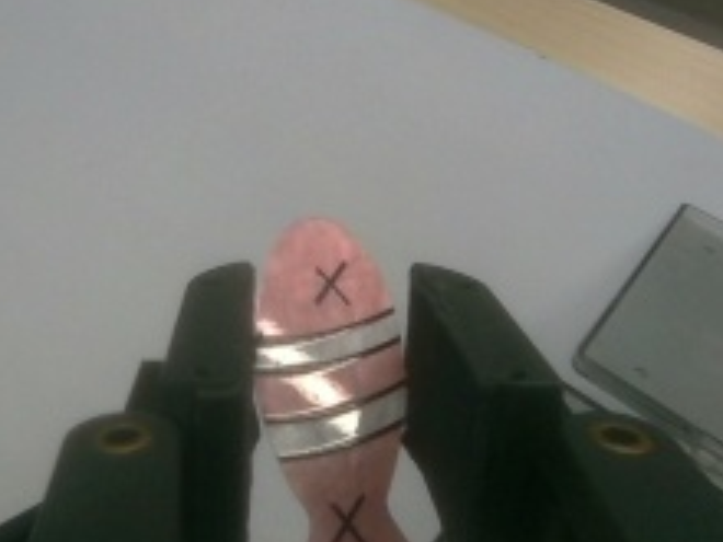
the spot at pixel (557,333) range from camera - 23.5 centimeters
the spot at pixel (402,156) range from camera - 27.9 centimeters
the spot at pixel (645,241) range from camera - 26.4 centimeters
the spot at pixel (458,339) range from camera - 8.3 centimeters
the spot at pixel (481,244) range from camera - 25.6 centimeters
